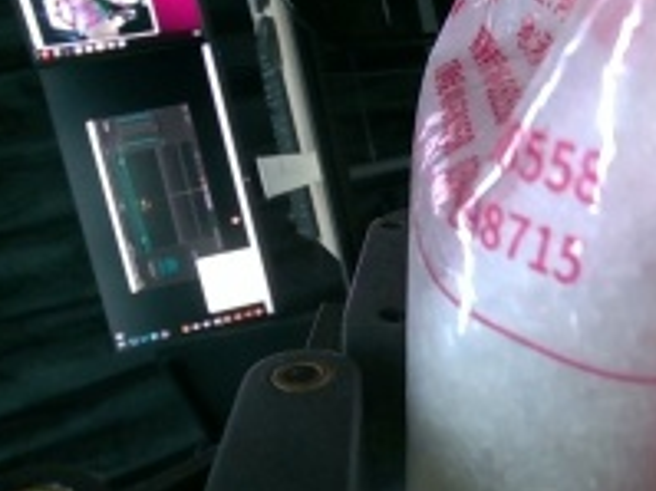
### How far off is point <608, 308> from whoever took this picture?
6.2 centimeters

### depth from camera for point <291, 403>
7.5 centimeters

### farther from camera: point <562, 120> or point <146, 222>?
point <146, 222>

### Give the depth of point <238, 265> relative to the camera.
206.6 centimeters

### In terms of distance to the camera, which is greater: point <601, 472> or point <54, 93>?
point <54, 93>

